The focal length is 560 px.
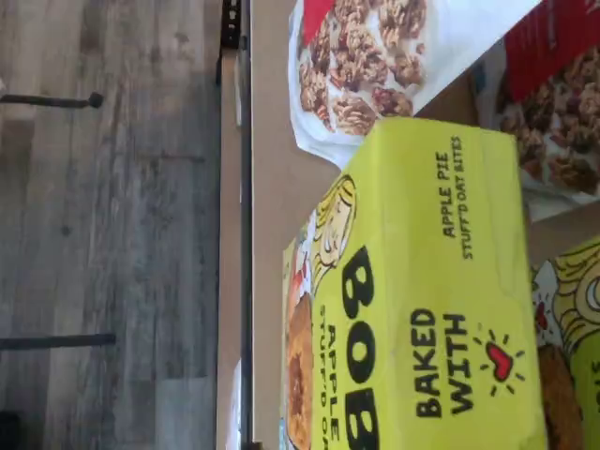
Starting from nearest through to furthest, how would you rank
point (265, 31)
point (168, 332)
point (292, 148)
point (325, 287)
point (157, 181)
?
point (325, 287) → point (292, 148) → point (265, 31) → point (168, 332) → point (157, 181)

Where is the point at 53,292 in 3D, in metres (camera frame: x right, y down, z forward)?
(-0.436, 0.097, 0.975)

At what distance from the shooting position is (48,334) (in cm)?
95.1

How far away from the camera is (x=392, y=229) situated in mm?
168

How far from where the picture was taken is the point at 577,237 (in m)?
0.329

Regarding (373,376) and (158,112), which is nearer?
(373,376)

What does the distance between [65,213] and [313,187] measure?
2.680 feet

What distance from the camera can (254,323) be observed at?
0.995ft

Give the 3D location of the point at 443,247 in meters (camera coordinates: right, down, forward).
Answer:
(0.040, 0.003, 0.167)

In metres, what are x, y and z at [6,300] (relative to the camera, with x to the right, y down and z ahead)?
(-0.508, 0.109, 0.957)

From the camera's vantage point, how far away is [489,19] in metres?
0.204

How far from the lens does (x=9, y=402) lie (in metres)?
0.908

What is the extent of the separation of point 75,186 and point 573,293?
97.2cm

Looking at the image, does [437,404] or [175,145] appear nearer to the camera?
[437,404]

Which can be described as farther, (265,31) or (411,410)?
(265,31)

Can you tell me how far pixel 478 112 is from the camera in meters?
0.366

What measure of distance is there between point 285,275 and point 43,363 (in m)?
0.789

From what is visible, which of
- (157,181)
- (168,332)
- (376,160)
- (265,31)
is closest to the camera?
(376,160)

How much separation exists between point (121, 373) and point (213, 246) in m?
0.270

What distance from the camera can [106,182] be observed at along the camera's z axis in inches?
41.60

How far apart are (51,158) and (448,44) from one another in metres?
0.988

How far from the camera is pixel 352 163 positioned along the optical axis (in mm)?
200

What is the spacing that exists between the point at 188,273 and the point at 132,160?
247 mm
